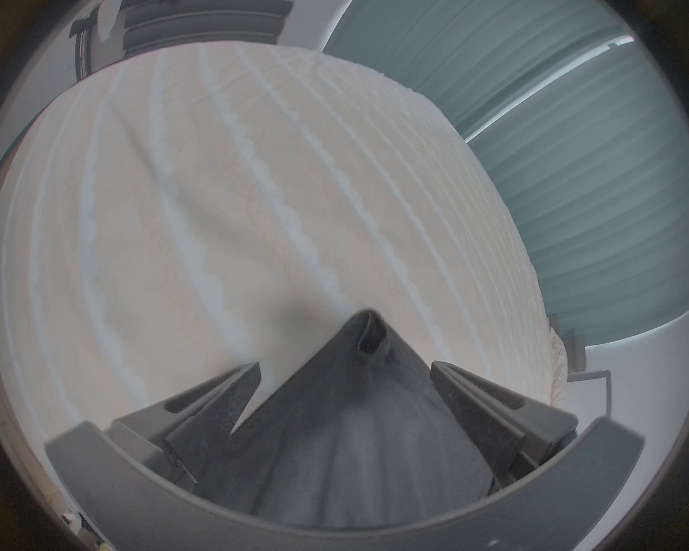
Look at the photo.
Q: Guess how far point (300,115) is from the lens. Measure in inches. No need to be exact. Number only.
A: 7
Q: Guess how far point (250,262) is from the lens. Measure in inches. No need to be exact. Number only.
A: 5
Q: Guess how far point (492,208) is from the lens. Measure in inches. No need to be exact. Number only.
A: 20
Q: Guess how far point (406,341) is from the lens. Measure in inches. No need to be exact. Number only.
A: 7
